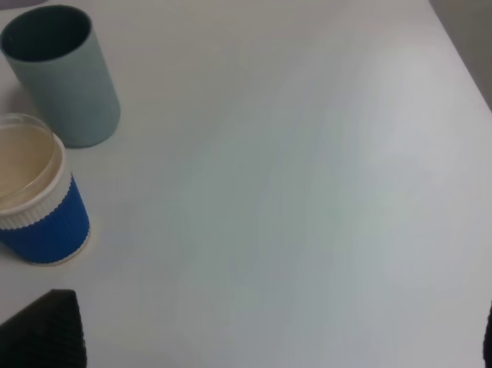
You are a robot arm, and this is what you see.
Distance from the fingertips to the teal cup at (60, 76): 0.339 m.
